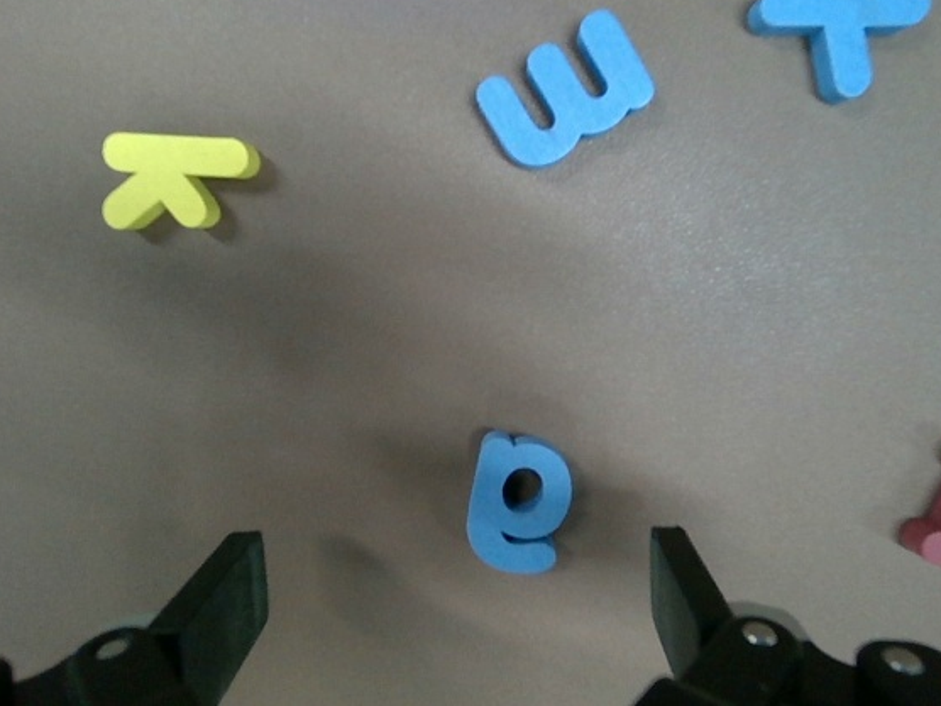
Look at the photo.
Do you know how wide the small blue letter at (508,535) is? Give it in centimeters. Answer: About 2.4 cm, judging by the image.
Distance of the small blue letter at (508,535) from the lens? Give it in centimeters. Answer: I'd estimate 16.1 cm.
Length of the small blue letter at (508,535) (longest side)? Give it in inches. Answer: Maybe 1.3 in.
